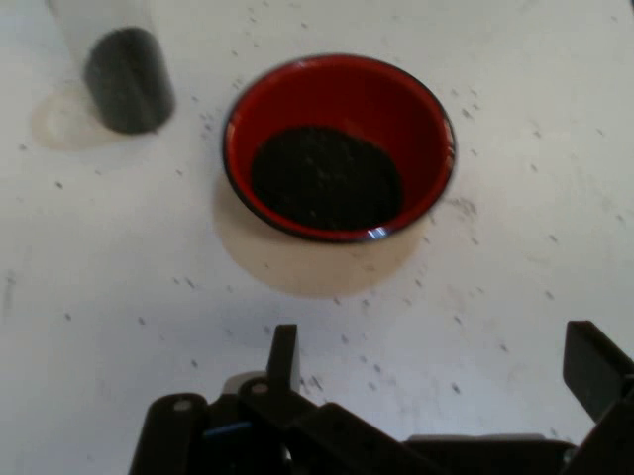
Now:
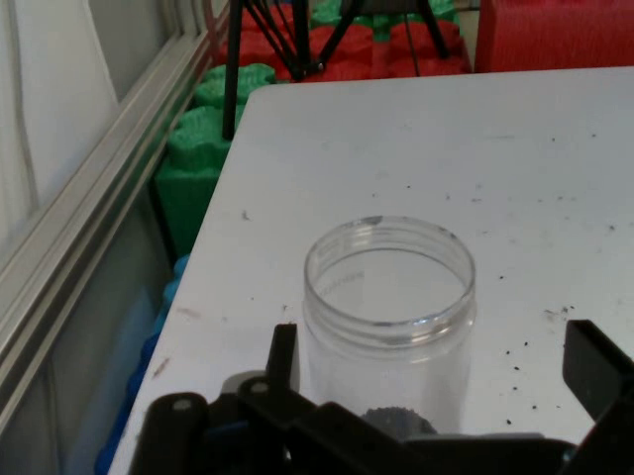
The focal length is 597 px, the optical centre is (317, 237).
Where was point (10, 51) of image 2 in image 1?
out of view
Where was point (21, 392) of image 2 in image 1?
out of view
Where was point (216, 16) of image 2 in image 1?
out of view
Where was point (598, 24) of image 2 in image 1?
out of view
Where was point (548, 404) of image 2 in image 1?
[273, 43]
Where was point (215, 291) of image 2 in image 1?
out of view
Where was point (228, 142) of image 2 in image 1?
out of view
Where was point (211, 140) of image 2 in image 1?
out of view
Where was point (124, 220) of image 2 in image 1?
out of view
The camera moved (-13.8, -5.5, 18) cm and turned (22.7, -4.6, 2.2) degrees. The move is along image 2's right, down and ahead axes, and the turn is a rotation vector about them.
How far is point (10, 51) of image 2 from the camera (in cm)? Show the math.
Same point in image 1: out of view, so can't triangulate
Depth: about 61.0 cm
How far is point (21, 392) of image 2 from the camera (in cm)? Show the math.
Same point in image 1: out of view, so can't triangulate
Depth: about 47.9 cm
